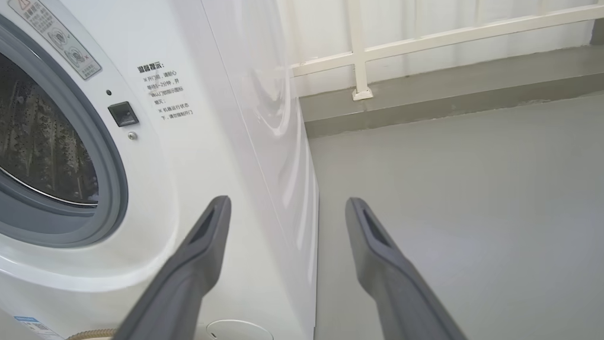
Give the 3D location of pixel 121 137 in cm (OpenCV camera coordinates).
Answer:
(-17.0, -3.0, 26.3)

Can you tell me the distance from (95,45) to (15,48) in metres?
0.077

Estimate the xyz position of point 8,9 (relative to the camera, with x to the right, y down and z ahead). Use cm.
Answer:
(-22.8, -12.4, 19.7)

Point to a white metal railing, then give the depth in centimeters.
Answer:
[463,34], 81.7 centimeters

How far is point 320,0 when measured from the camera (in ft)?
2.547

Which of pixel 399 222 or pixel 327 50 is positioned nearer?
pixel 399 222

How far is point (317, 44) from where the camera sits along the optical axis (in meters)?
0.852

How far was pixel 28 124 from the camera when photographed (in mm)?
496

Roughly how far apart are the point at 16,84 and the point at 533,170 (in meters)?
1.038

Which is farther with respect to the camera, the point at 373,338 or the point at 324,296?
the point at 324,296

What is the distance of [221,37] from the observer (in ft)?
0.778

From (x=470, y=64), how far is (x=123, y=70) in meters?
1.005

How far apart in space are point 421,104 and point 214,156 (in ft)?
2.432

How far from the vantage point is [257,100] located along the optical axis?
1.040 feet

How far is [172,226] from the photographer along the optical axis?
30.8 centimetres

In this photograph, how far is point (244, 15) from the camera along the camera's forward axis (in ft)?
0.982

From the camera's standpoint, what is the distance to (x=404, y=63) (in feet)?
3.028

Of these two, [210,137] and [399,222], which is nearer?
[210,137]
